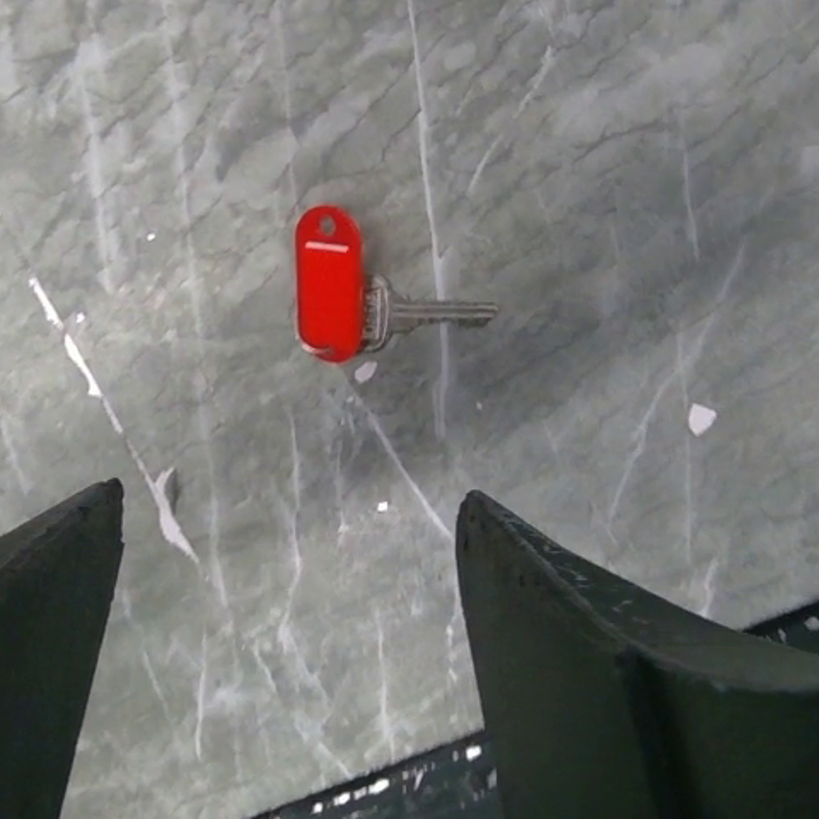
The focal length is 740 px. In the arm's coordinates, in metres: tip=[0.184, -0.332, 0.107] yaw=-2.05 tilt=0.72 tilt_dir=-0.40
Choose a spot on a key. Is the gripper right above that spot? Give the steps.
Key: at (396, 314)
Where the gripper would land: (322, 416)
Offset right in the picture ≈ 0.023 m
Offset up in the picture ≈ 0.033 m
Picture right, in the arm's axes = (cos(yaw), sin(yaw)) = (cos(-2.05), sin(-2.05)) = (-0.461, -0.887)
Picture up, in the arm's axes = (-sin(yaw), cos(yaw)) = (0.887, -0.461)
Move = offset right · picture right + offset up · picture up = 0.023 · (-0.461, -0.887) + 0.033 · (0.887, -0.461) = (0.019, -0.036) m
Target = tip + move = (0.184, -0.332) + (0.019, -0.036) = (0.203, -0.368) m
Distance to move = √(0.019² + (-0.036)²) = 0.041 m
Lined up (within 0.02 m)? 0.041 ≥ 0.02, so no
